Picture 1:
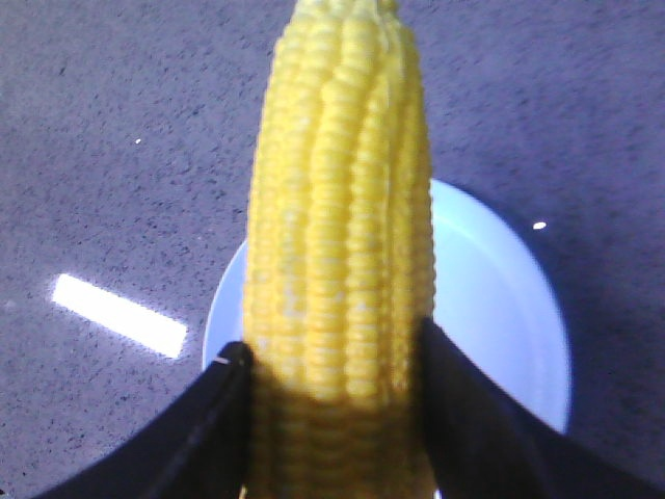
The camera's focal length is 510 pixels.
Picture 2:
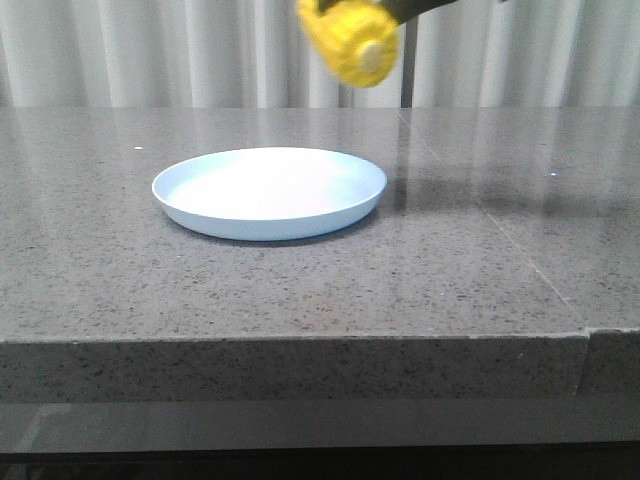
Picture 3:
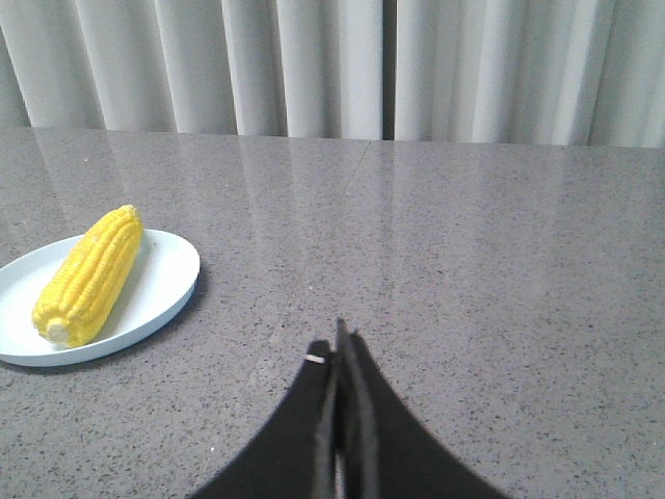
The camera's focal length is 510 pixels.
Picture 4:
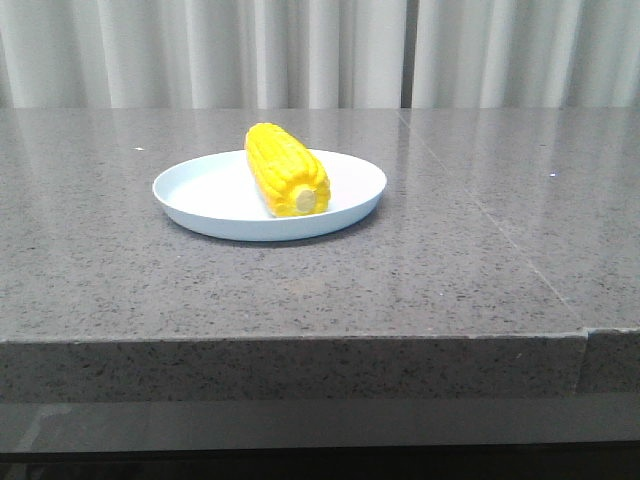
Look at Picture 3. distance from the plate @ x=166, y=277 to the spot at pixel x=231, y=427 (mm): 186
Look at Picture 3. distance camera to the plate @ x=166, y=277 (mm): 464
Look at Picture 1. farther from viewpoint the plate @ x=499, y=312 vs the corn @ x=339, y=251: plate
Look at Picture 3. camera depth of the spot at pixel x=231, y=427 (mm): 321
